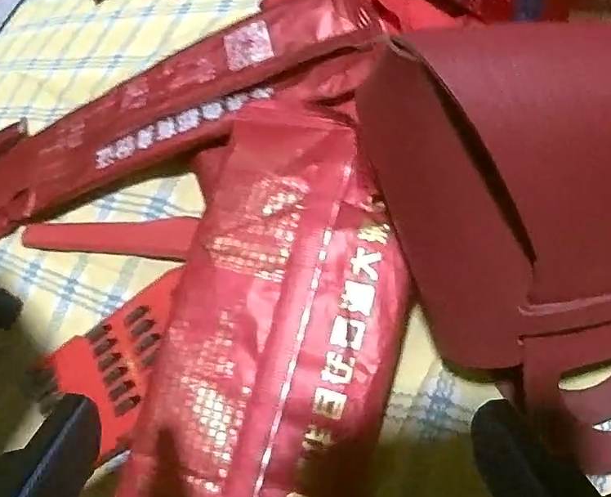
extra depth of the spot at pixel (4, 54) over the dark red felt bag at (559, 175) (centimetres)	23.7
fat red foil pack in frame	true
